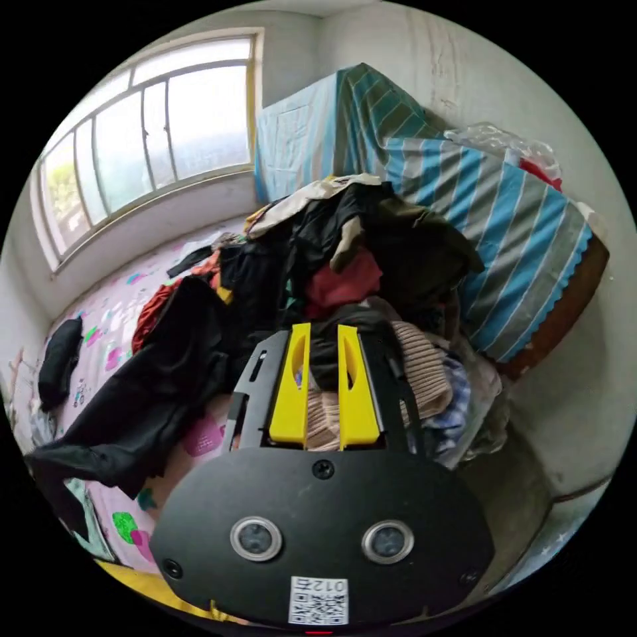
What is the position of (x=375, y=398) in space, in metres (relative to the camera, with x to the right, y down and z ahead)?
(0.023, 0.030, 0.072)

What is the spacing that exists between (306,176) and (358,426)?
4.225 feet

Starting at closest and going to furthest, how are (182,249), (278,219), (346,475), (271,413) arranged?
1. (346,475)
2. (271,413)
3. (278,219)
4. (182,249)

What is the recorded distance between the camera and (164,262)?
117.6cm

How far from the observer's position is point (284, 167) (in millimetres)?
1075

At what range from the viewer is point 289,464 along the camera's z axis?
0.146 ft

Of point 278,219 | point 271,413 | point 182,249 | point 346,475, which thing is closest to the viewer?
point 346,475

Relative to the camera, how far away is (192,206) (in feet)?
4.526

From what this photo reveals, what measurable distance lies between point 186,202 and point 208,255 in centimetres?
88.7

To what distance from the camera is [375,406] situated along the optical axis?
0.069 m

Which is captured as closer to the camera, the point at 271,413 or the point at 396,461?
the point at 396,461

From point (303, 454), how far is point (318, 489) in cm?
1.1

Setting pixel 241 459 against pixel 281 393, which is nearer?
pixel 241 459

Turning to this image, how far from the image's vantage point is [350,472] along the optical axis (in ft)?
0.140

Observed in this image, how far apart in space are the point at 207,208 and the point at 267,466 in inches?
87.38

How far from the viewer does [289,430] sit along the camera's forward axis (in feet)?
0.198

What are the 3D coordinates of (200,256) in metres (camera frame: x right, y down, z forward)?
(-0.877, -0.499, 1.141)

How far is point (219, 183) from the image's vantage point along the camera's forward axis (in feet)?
4.549

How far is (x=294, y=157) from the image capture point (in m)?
0.922

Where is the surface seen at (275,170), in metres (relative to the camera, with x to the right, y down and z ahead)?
(-0.367, -1.259, 1.195)

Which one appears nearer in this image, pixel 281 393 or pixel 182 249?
pixel 281 393
